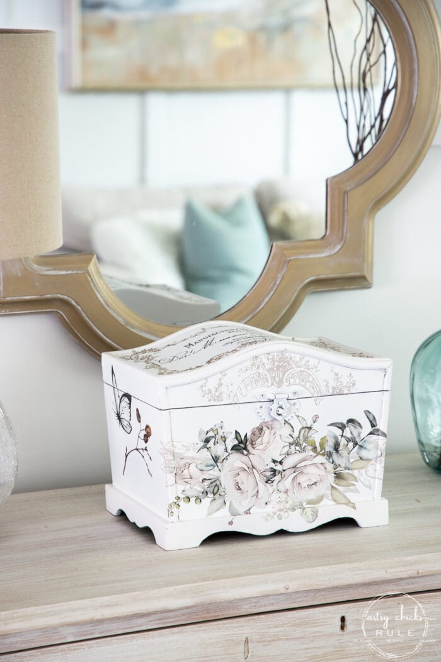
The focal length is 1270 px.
What is the longest dimension of the jewelry box lid located at (240, 367), in m? No need to be exact. Leave out the unit. 0.3
Give me the width of the white jewelry box located at (245, 433), please. Use m. No need to be exact. Leave out the unit. 0.3
Identify the larger of the scalloped wooden base located at (237, 522) and the metal latch clasp located at (278, 405). scalloped wooden base
